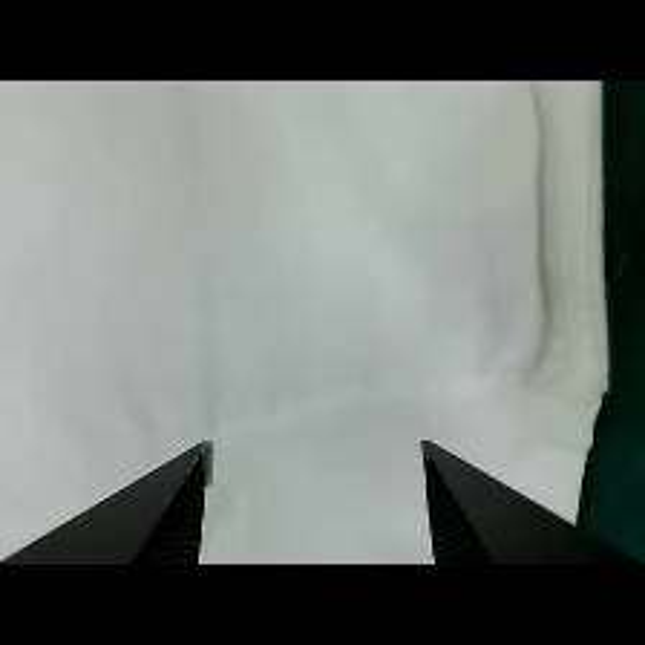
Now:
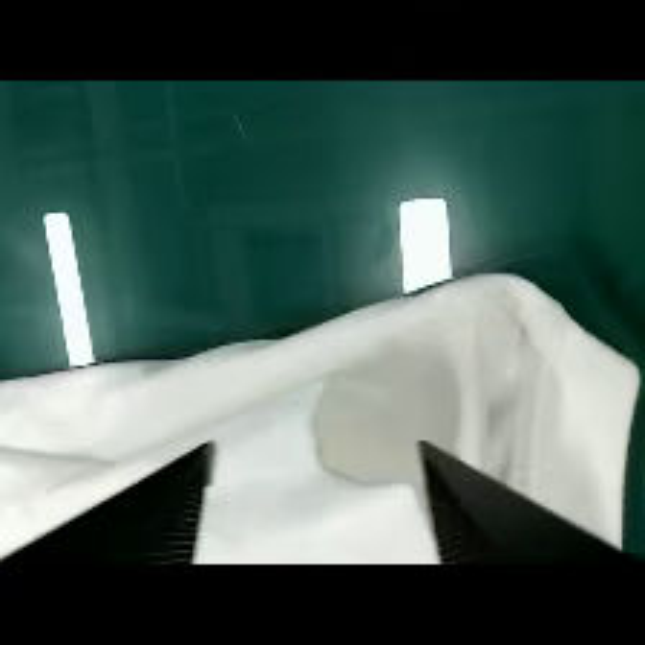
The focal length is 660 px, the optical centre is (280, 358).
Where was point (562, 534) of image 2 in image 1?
on the gripper
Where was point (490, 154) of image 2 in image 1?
out of view
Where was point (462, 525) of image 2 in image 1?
on the gripper
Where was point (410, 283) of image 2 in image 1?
out of view
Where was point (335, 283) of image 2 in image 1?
out of view
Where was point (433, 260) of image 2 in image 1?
out of view
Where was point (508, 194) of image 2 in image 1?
out of view
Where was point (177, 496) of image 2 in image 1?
on the gripper
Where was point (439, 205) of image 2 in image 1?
out of view
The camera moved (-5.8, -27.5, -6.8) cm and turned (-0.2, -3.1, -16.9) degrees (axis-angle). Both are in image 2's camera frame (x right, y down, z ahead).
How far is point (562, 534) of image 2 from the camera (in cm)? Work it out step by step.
Match in image 1: it moves with the camera, so can't triangulate
Estimated depth ~ 11.8 cm
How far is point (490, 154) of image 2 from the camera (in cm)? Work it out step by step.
Match in image 1: out of view, so can't triangulate
Estimated depth ~ 20.8 cm
